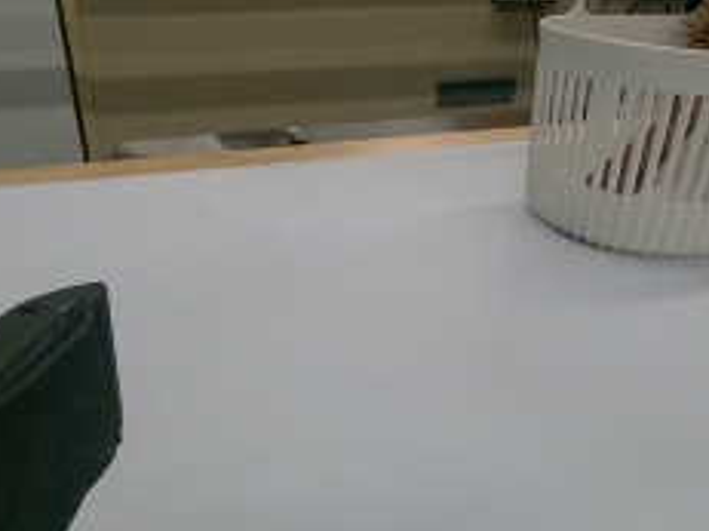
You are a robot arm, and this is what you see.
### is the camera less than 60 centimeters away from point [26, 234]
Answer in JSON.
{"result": true}

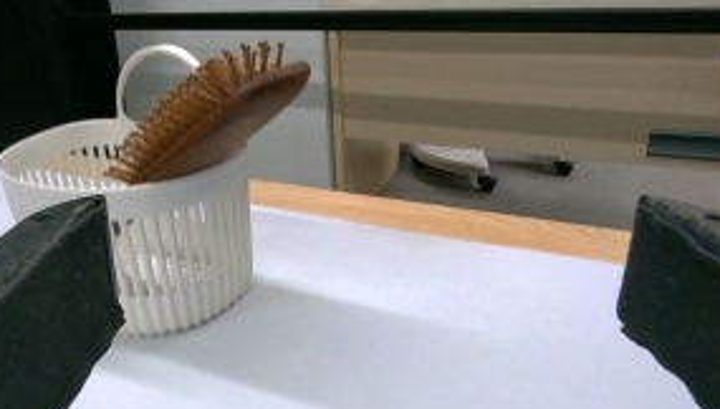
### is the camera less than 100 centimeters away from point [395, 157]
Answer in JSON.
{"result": false}

